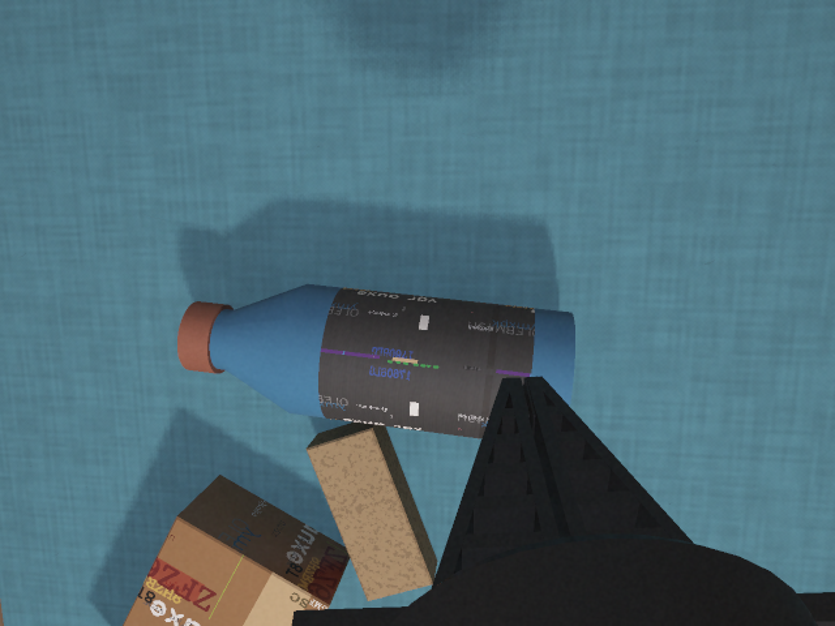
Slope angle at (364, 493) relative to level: 0 deg
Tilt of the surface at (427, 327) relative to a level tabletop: 45 deg
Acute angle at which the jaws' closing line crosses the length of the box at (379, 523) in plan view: 72 deg
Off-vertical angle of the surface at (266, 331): 54 deg
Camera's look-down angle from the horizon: 77 deg
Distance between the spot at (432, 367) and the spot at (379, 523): 9 cm
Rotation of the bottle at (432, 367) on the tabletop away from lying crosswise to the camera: 5 deg
